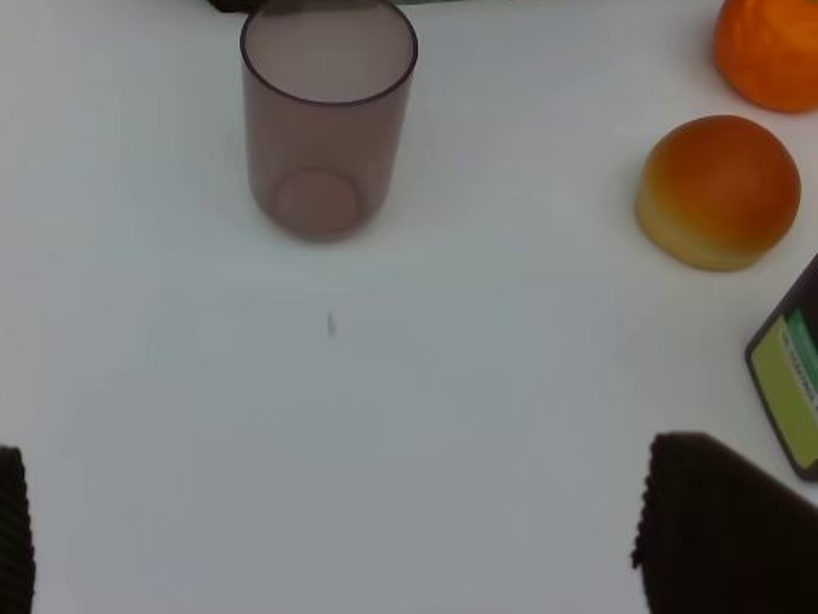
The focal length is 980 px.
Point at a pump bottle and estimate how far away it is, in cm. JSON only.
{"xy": [789, 379], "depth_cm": 36.6}
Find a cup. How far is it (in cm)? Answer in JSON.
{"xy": [328, 106], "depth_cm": 35.2}
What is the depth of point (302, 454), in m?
0.373
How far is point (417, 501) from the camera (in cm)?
36.4
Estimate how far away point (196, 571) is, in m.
0.345
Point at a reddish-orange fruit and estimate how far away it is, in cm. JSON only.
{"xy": [773, 39], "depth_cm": 47.0}
